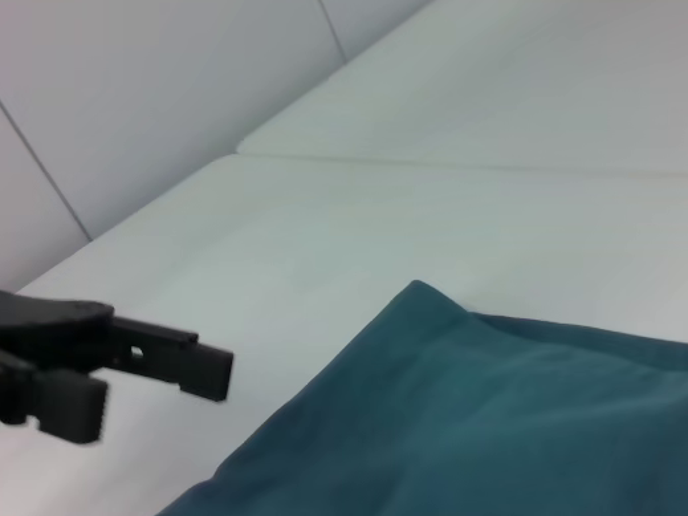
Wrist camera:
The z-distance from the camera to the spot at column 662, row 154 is 49 cm.
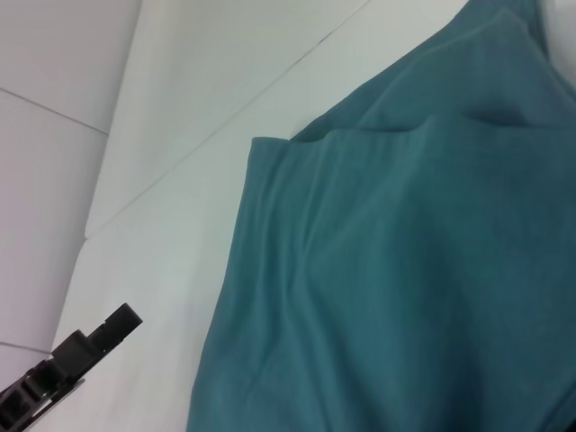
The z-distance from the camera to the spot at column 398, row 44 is 35 cm.
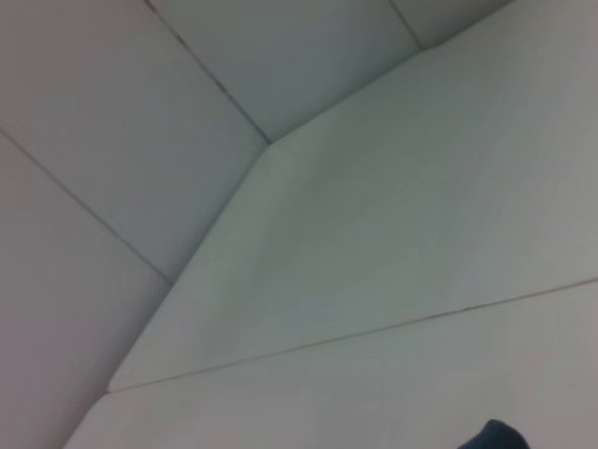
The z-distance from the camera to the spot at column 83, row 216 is 88 cm.
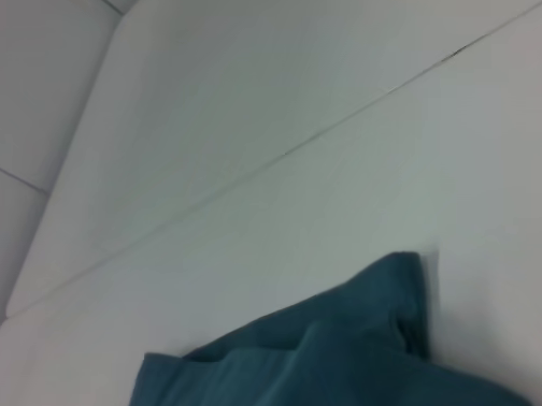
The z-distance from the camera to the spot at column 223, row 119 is 59 cm.
